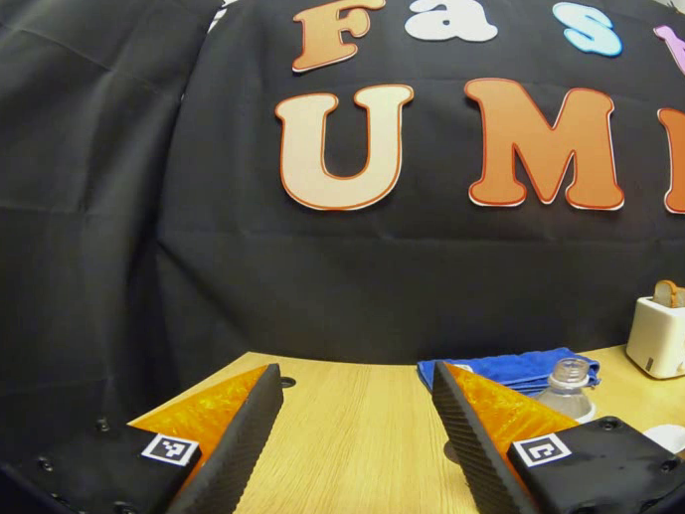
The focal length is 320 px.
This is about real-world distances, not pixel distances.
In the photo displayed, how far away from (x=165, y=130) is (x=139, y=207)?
0.809ft

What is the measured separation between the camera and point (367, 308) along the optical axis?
695 mm

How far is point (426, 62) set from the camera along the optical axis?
598 millimetres

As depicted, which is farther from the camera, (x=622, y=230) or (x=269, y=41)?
(x=269, y=41)

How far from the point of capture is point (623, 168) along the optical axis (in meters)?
0.507

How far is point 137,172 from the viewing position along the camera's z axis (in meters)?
0.597

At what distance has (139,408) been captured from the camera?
0.581 m

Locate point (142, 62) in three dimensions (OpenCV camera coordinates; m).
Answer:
(-0.513, -0.537, 0.532)

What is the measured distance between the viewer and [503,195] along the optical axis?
23.63 inches

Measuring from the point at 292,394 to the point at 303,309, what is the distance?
0.236 m

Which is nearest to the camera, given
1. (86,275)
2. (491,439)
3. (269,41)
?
(491,439)

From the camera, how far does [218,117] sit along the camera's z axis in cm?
73.0

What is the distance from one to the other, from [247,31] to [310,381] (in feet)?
3.625

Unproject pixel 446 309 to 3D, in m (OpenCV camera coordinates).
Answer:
(0.226, 0.133, 0.661)

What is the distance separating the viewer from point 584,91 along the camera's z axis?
19.83 inches

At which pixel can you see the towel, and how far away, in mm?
(515,366), 565 mm

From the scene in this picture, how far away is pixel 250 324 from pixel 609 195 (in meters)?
0.943

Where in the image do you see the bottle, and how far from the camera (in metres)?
(570, 386), 0.162 metres
